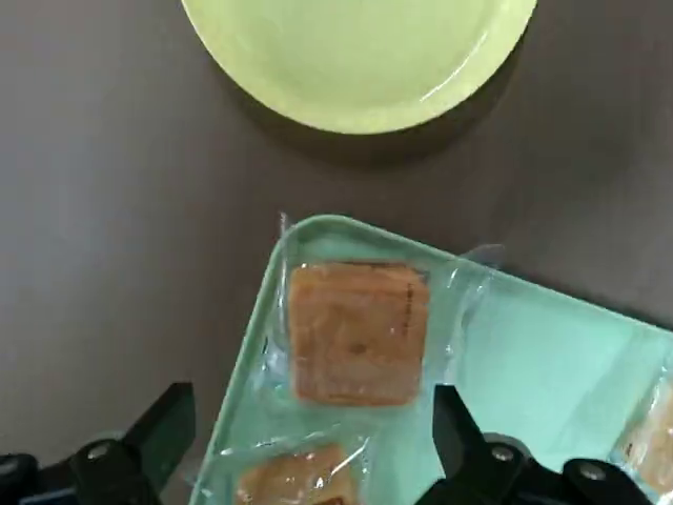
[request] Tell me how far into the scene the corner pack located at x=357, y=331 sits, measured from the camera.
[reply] About 21.0cm.
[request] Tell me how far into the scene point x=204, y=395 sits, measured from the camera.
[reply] About 25.8cm.
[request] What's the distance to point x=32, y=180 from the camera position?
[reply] About 22.4cm.
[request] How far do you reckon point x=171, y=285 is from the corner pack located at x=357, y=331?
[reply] About 11.5cm.
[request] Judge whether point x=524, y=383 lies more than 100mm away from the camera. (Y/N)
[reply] Y.
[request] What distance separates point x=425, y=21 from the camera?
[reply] About 21.3cm.
